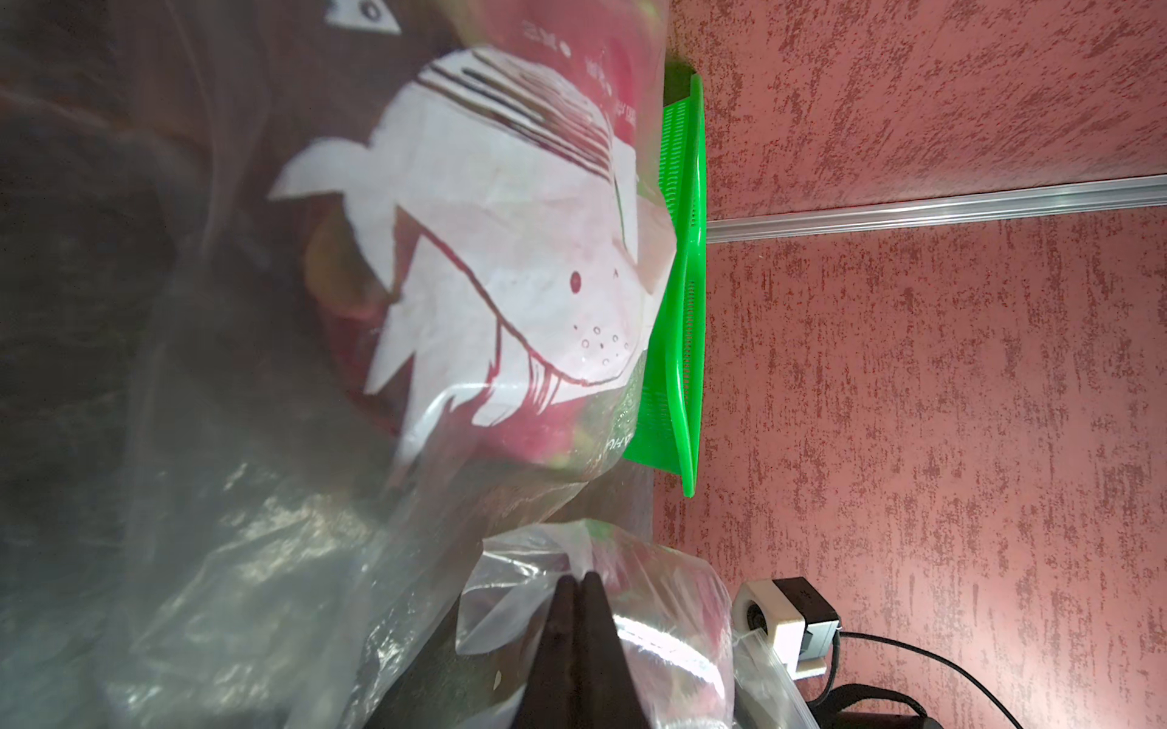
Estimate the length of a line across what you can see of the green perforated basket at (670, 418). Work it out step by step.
Physical size: about 34.7 cm
Opposite edges: (660, 468), (701, 82)
Size in pixels = sqrt((701 - 660)^2 + (468 - 82)^2) = 388 px
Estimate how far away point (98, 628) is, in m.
0.083
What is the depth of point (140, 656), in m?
0.089
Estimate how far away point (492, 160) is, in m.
0.083
